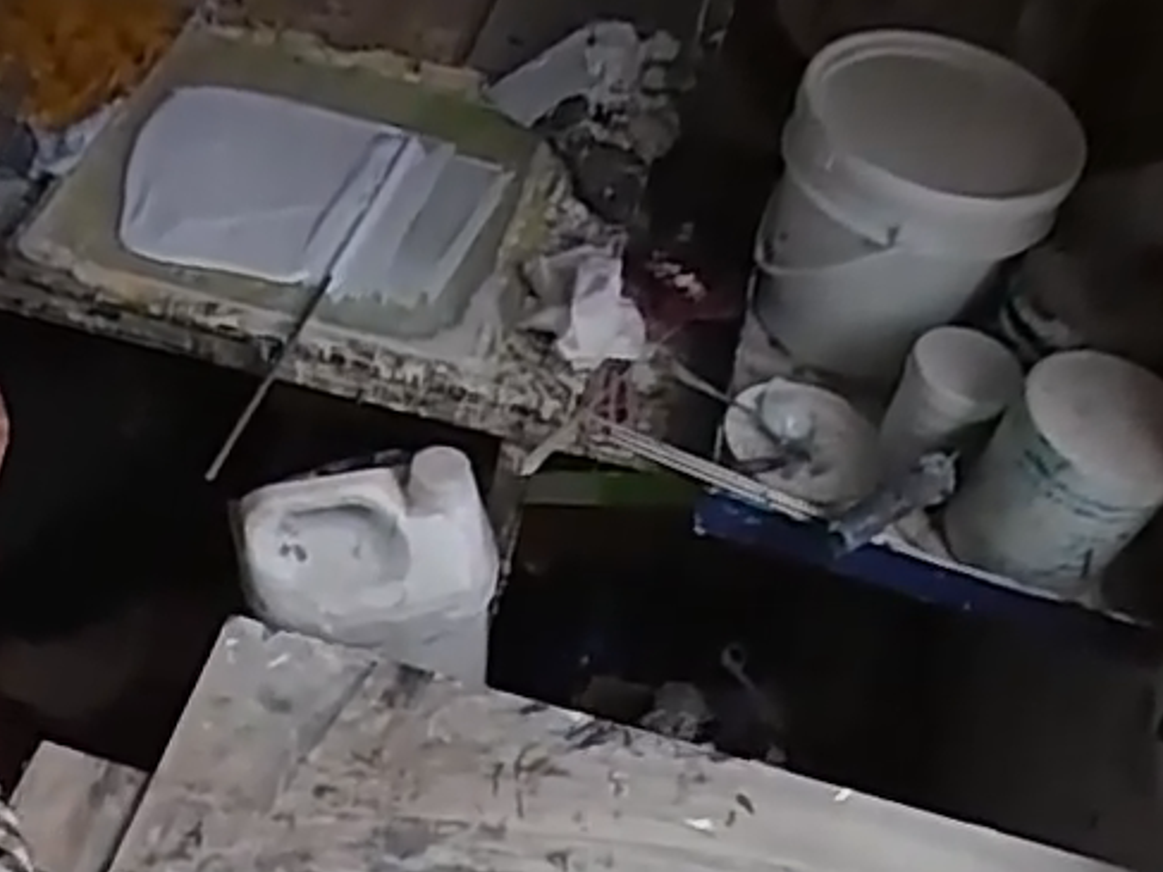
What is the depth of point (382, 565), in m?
1.00
